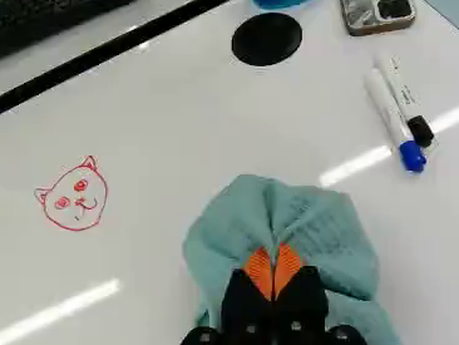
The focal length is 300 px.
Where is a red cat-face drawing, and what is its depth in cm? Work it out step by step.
Position in the image: (74, 202)
Opposite edges: (49, 218), (105, 182)
Span in the image = √((105 - 49)² + (218 - 182)²) = 67 px
True span ≈ 7.2 cm
Distance = focal length · true span / span in the image = 300 · 7.2 / 67 = 32.2 cm
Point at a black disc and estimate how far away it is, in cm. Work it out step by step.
Position in the image: (266, 39)
Opposite edges: (232, 39), (301, 39)
Span in the image = 301 - 232 = 69 px
True span ≈ 8.8 cm
Distance = focal length · true span / span in the image = 300 · 8.8 / 69 = 38.3 cm
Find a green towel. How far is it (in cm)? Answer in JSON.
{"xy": [266, 213], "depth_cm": 18.1}
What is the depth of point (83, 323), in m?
0.278
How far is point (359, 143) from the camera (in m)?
0.306
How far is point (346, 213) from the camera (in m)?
0.180
